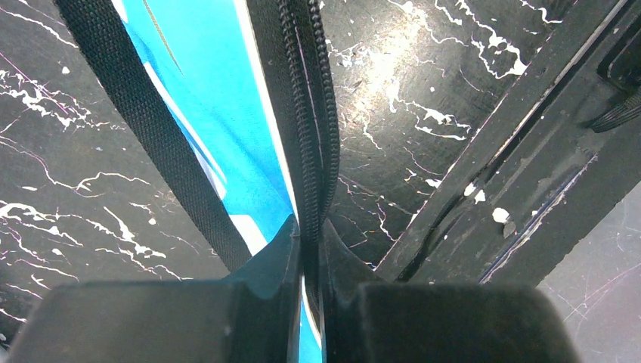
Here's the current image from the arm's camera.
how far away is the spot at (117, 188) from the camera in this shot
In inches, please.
10 inches or so.
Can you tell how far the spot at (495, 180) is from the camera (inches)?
About 11 inches from the camera.
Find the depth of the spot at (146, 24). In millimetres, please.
That's 189 millimetres.
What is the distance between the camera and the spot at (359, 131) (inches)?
About 10 inches.
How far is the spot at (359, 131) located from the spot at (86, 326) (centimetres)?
Somewhere around 24 centimetres.
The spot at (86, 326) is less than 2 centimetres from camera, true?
No
